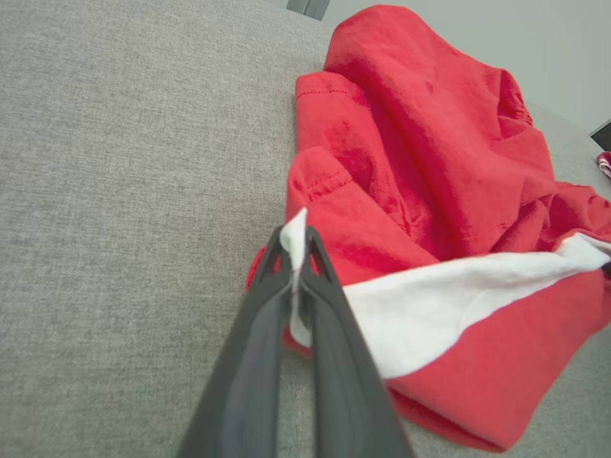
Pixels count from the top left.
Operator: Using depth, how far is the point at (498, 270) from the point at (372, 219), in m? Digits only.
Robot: 0.06
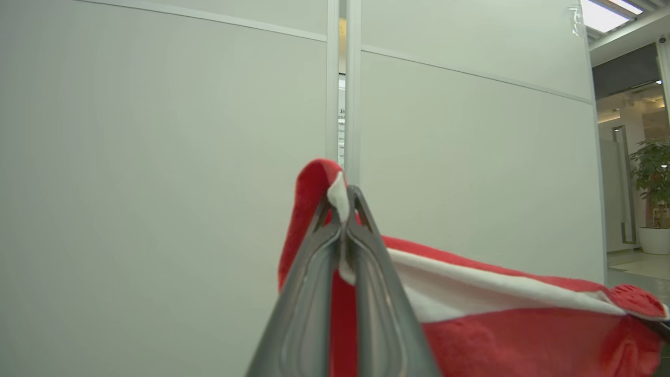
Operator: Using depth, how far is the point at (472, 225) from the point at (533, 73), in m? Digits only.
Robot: 0.66
